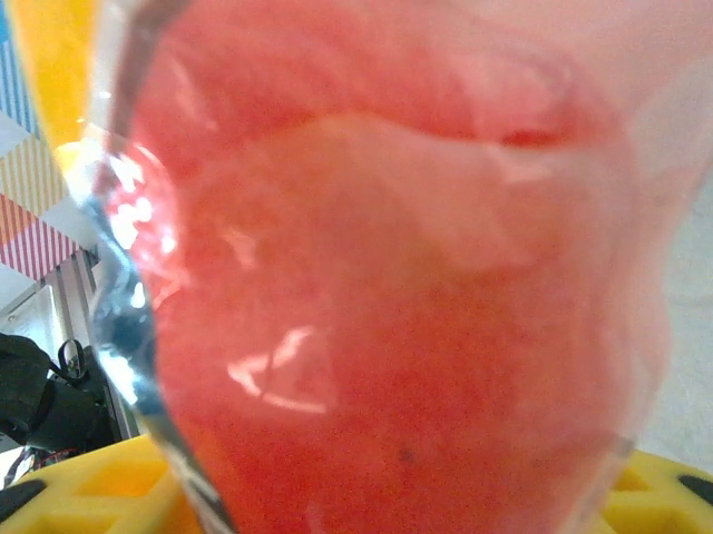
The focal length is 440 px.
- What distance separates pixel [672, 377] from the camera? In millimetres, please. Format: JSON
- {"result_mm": 296}
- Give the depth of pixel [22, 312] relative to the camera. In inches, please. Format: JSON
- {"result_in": 25.3}
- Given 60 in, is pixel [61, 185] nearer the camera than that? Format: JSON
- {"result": true}
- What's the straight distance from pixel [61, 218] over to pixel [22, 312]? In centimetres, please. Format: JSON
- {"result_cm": 15.1}
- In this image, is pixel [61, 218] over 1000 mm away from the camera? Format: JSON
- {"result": false}
